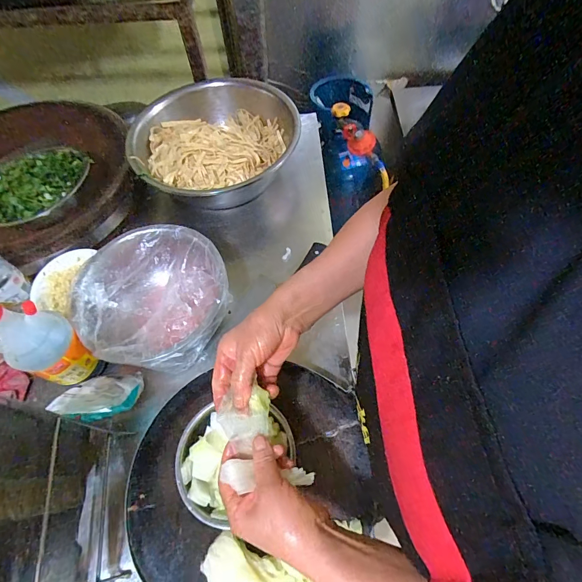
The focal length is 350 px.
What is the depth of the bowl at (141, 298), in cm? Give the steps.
Opposite edges: (70, 297), (231, 297)
True span: about 26.5 cm
Apparent span = 231 - 70 = 161 px
Depth = focal length * true span / apparent span = 350 * 26.5 / 161 = 57.6 cm
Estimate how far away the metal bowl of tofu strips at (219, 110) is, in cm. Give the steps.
Opposite edges: (125, 140), (299, 140)
True span: about 36.5 cm
Apparent span = 299 - 125 = 174 px
Depth = focal length * true span / apparent span = 350 * 36.5 / 174 = 73.4 cm
